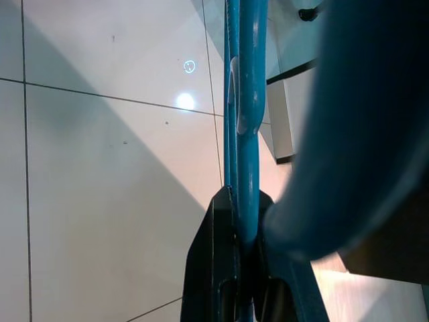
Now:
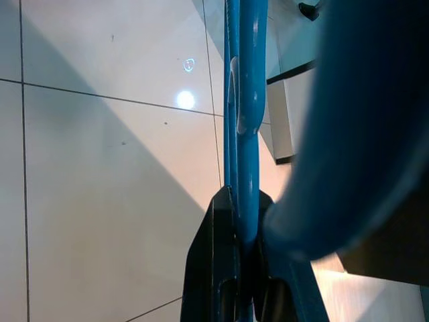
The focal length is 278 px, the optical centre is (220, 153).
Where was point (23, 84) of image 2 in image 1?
[25, 83]
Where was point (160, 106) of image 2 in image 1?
[161, 106]
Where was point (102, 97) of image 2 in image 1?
[104, 97]
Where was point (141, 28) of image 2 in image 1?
[141, 29]
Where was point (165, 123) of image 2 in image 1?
[166, 122]
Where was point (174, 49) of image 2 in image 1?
[174, 50]
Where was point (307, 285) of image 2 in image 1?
on the gripper
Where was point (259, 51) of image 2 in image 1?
on the gripper
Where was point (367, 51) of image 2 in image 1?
on the gripper
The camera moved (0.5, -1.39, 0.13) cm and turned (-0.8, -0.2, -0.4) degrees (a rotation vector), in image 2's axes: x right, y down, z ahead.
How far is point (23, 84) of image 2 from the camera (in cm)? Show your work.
Match in image 1: (25, 83)
Lens distortion: small
Without the rotation = (25, 83) rotated by (0.8, 0.2, 0.4) degrees = (26, 78)
Disparity in y = 78 − 84 = -6 px, too small to triangulate
Depth by eye ≈ 61.3 cm
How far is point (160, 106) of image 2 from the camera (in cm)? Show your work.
Match in image 1: (161, 106)
Lens distortion: small
Without the rotation = (161, 106) rotated by (0.8, 0.2, 0.4) degrees = (162, 102)
Disparity in y = 102 − 106 = -4 px, too small to triangulate
Depth by eye ≈ 83.1 cm
